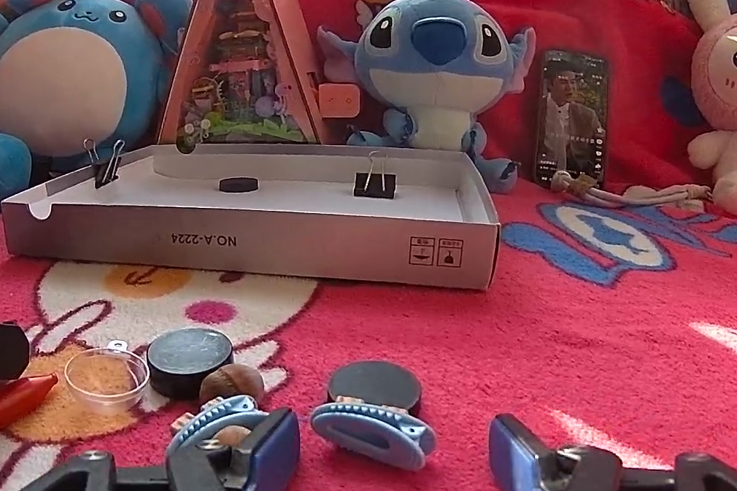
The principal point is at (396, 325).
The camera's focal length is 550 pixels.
Using the camera axes x right, y down, z forward, what are the x, y, z coordinates of the phone in cm?
(19.0, -21.5, 54.0)

quick one: x, y, z of the black disc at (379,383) from the camera in cm? axes x right, y down, z forward.
(-0.7, 3.4, 19.2)

